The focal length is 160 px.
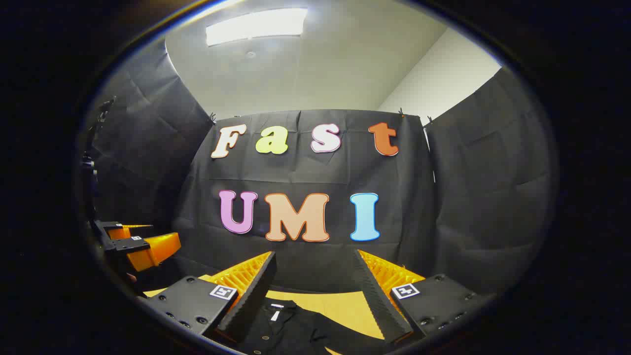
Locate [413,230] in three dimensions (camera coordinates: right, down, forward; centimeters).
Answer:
(57.1, 24.2, 76.3)

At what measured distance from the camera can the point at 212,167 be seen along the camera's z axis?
1.032 m

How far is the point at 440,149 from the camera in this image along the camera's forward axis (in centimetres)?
81.5

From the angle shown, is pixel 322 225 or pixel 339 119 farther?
pixel 339 119

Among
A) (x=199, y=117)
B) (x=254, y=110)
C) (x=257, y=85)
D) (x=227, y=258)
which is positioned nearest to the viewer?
(x=227, y=258)

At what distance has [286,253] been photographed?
2.723 feet

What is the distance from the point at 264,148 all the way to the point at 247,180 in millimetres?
267

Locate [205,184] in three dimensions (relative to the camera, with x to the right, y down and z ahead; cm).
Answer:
(-77.7, -7.4, 99.9)

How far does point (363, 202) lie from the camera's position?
0.852 metres

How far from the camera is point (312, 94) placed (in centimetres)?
203.2

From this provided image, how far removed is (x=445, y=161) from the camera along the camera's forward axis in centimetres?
77.1

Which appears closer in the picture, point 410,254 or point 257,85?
point 410,254

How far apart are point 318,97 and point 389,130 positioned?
1675 mm

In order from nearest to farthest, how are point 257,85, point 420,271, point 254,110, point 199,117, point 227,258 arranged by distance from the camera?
point 420,271 → point 227,258 → point 199,117 → point 257,85 → point 254,110

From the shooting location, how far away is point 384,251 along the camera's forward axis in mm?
760

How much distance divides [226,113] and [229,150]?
185.4 centimetres

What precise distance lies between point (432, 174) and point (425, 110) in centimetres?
91.6

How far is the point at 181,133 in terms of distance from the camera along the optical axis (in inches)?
31.99

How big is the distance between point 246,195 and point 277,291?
67.9cm

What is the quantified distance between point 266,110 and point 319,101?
875mm

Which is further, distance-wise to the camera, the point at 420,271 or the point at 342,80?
the point at 342,80

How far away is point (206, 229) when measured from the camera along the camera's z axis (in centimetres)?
89.8

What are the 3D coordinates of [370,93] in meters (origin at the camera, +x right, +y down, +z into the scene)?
(0.901, -1.745, 1.969)
